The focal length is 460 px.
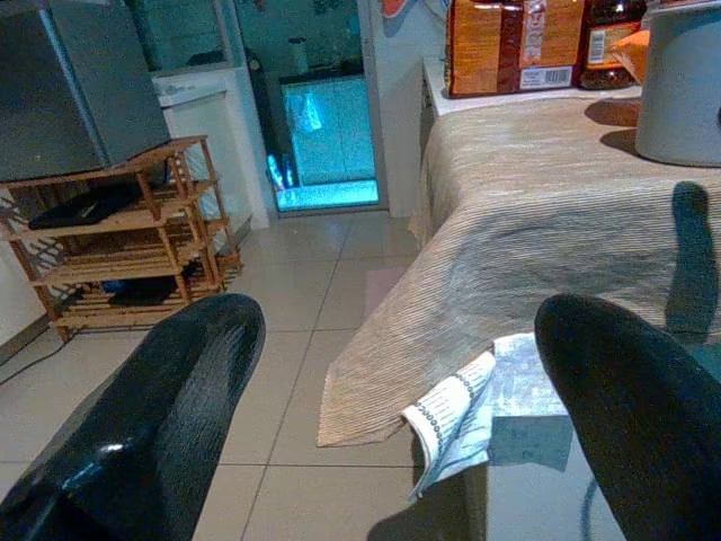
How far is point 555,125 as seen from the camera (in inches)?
15.51

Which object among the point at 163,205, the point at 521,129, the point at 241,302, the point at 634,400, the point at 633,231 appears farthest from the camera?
the point at 163,205

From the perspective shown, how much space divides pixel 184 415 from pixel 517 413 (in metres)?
0.264

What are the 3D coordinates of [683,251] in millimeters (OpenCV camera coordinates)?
(170, -11, 242)

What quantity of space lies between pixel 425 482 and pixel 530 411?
0.287 ft

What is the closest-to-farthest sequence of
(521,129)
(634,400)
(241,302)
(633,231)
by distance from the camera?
(634,400) → (241,302) → (633,231) → (521,129)

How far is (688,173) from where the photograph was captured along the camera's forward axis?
0.249 meters

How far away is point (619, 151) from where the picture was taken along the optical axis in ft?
0.987

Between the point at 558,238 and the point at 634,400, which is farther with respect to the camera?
the point at 558,238

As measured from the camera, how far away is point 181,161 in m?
1.430

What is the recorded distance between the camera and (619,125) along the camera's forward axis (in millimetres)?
367

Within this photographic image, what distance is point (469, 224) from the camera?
0.249m

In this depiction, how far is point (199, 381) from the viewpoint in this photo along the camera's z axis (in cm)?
7.0

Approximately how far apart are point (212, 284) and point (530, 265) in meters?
1.450

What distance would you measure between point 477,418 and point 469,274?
0.298 feet

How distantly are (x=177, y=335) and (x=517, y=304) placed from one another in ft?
0.772

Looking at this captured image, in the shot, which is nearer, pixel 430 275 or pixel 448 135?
pixel 430 275

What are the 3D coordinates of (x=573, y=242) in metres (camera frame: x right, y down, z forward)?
(0.114, -0.016, 0.250)

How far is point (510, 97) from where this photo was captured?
1.951 feet

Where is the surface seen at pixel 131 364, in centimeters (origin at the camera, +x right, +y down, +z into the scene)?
(-3.5, 1.4, 6.7)

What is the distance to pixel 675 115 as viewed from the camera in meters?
0.251

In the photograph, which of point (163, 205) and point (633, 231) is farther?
point (163, 205)

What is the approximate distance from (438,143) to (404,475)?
0.754m
